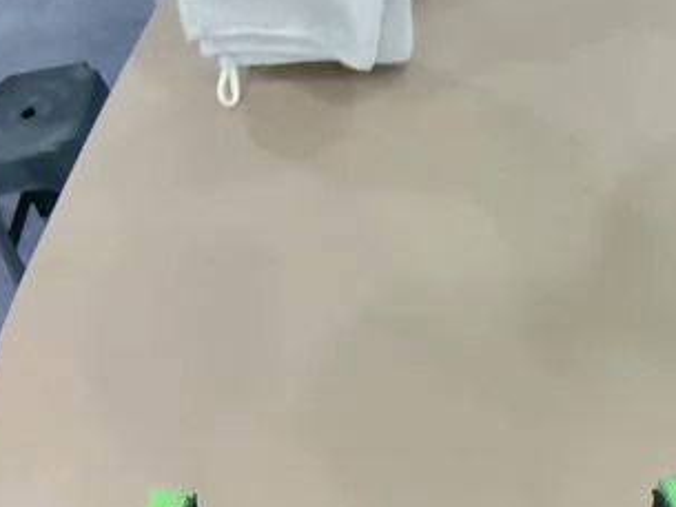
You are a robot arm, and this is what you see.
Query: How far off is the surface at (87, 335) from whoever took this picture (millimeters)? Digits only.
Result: 547
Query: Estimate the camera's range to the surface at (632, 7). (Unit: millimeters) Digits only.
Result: 705
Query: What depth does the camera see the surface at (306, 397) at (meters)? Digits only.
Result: 0.492
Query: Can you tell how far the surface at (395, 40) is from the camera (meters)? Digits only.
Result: 0.651
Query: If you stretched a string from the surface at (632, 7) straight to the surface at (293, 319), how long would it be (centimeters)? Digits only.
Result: 45.0
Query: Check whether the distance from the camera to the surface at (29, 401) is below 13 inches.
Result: no
